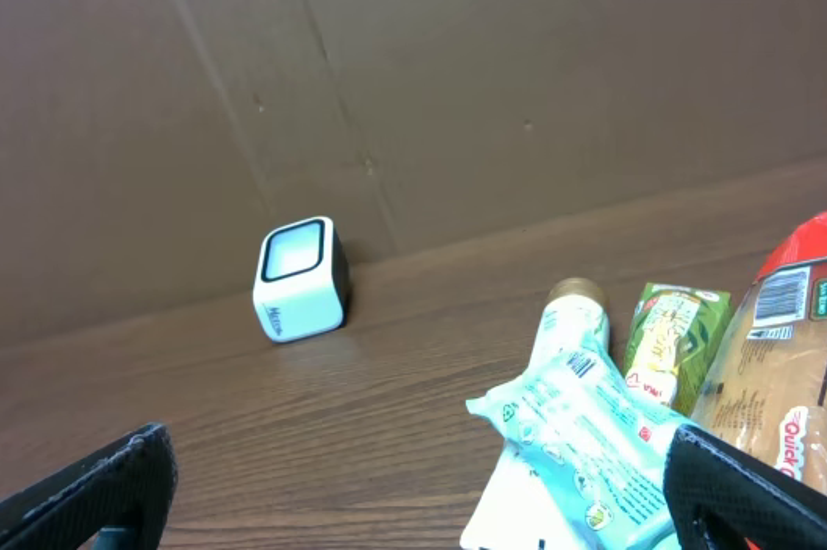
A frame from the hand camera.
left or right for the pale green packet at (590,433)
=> Right.
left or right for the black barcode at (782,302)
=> Right.
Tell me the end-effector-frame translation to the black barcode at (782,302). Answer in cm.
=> Right 21.1 cm; down 6.9 cm; forward 18.7 cm.
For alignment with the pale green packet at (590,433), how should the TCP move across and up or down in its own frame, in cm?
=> Right 8.0 cm; down 9.8 cm.
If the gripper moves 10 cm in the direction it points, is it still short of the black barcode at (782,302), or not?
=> Yes.
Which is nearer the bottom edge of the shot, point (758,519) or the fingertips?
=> Point (758,519).
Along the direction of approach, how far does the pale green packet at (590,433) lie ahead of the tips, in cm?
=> Around 11.1 cm.
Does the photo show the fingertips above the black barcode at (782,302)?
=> No.
